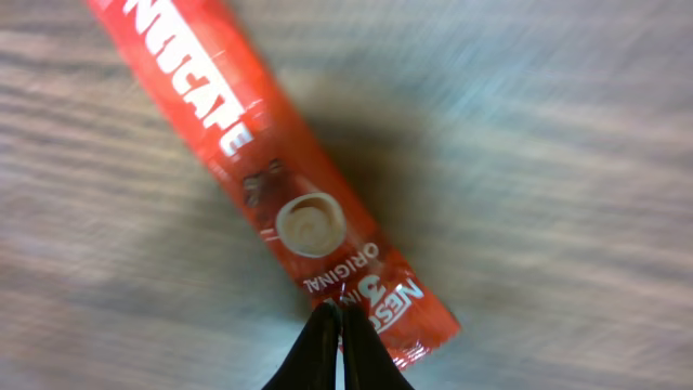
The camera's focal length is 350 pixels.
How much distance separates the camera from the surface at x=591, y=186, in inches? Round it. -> 4 in
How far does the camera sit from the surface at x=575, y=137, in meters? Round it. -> 0.09 m
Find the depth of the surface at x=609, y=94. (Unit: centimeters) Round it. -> 9 cm
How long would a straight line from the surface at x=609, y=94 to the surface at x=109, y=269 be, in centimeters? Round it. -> 15 cm
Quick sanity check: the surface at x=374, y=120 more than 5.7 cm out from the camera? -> yes
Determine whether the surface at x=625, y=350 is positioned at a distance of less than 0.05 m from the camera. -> no
